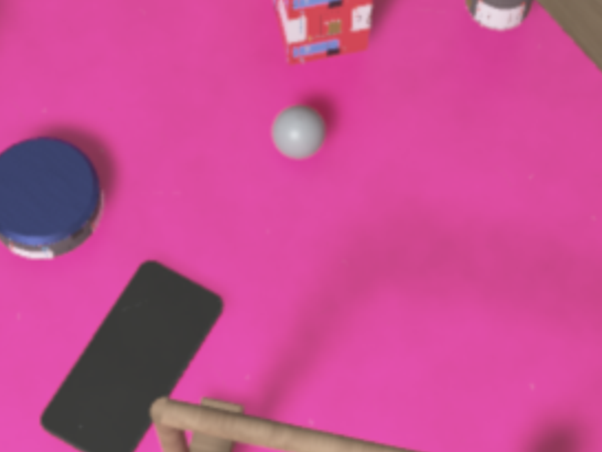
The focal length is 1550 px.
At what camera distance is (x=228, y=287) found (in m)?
1.128

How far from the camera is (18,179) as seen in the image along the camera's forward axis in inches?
44.19

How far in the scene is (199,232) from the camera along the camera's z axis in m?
1.145

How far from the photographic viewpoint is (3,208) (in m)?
1.114

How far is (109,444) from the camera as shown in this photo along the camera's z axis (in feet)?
3.528

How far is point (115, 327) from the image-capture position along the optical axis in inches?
43.62

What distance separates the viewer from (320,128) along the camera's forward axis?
1.143m
